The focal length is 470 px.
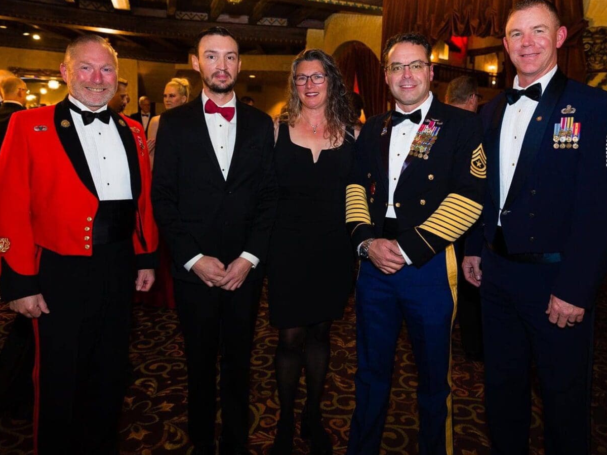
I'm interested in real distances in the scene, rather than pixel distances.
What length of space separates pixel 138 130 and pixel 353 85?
6494 mm

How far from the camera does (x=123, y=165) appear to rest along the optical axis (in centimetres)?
188

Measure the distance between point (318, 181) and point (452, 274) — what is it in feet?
2.30

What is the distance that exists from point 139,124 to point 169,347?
1936mm

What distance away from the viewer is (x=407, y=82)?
6.07 ft

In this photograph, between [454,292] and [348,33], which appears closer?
[454,292]

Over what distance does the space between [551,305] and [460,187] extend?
0.53m

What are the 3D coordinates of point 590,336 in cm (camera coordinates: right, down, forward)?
(104, 39, 167)

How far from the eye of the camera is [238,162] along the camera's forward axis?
76.6 inches

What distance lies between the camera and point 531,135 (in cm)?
170

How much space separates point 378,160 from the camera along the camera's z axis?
194 cm

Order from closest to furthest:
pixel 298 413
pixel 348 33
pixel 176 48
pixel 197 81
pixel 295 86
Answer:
pixel 295 86
pixel 298 413
pixel 348 33
pixel 176 48
pixel 197 81

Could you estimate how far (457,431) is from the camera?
2.49 meters

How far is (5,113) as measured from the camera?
14.3ft

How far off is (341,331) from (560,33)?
2.66 m

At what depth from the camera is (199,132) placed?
1.92 meters

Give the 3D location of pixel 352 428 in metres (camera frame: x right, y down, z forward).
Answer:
(0.22, 0.89, 2.07)

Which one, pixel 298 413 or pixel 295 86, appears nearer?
pixel 295 86

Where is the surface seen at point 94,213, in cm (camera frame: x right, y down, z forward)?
(-78, -5, 176)

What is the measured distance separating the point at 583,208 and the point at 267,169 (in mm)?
1228

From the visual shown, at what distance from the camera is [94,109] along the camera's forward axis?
182cm

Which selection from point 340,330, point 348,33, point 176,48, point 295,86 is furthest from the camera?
point 176,48

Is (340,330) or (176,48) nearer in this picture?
(340,330)
